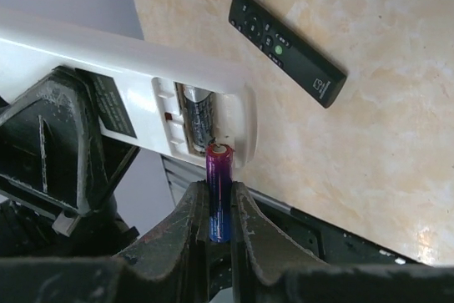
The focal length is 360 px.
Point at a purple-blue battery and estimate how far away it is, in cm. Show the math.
Pixel: (218, 154)
Edges: (219, 143), (219, 242)
Size in pixels = 242 − 143 = 99 px
True size ≈ 3.6 cm
Distance = focal length × true size ÷ size in pixels = 360 × 3.6 ÷ 99 = 13.1 cm
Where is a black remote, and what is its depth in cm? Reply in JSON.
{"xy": [309, 68], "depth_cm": 33.4}
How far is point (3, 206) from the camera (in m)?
0.259
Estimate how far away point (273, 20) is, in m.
0.353
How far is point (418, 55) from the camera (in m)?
0.265
